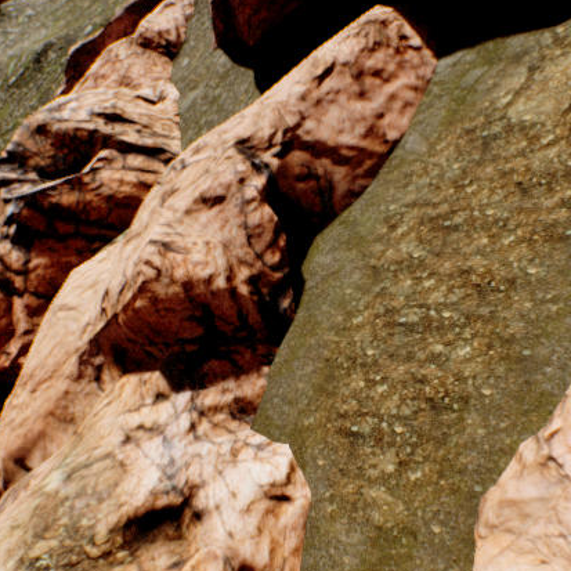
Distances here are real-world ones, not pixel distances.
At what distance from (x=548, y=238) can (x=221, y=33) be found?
79.6 ft

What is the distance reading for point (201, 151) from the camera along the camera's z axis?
16.7m

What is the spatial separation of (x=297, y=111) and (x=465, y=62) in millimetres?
5604

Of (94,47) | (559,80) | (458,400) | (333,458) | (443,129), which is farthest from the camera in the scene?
(94,47)

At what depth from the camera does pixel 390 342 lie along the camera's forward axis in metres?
11.0

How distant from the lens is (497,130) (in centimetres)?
1221

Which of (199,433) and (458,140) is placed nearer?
(199,433)

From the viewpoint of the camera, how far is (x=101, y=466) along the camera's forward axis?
11.7m

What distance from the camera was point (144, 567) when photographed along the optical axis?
9980 mm

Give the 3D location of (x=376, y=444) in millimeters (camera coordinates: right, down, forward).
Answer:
(2163, 3740, 9966)

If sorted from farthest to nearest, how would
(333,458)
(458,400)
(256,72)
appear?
(256,72) → (333,458) → (458,400)

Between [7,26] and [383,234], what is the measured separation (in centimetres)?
6984

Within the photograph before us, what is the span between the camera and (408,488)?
9.10 m

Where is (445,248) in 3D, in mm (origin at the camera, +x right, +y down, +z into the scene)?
(4286, -964, 11439)

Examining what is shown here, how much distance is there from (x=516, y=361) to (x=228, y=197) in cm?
945

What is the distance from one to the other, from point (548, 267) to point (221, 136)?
462 inches

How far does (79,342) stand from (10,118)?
43602mm

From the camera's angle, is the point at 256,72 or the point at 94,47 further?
the point at 94,47

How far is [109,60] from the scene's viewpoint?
32485mm

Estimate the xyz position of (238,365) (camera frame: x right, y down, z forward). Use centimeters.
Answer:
(-131, 239, 1301)

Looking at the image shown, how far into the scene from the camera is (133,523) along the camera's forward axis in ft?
34.9

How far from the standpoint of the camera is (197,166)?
16269 mm

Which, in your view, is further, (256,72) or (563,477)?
(256,72)
